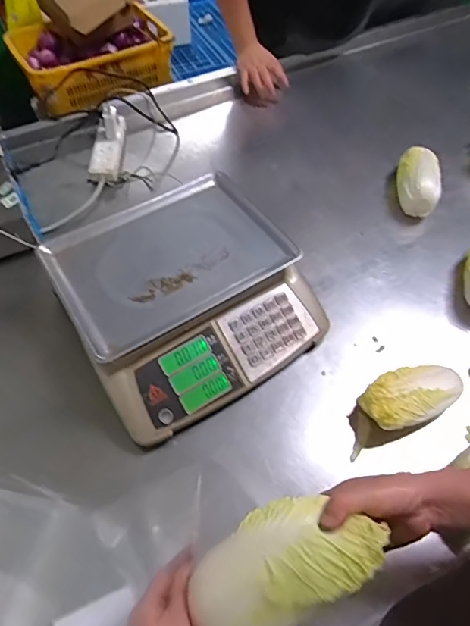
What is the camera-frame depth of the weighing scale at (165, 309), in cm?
66.7
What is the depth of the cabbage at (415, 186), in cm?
85.0
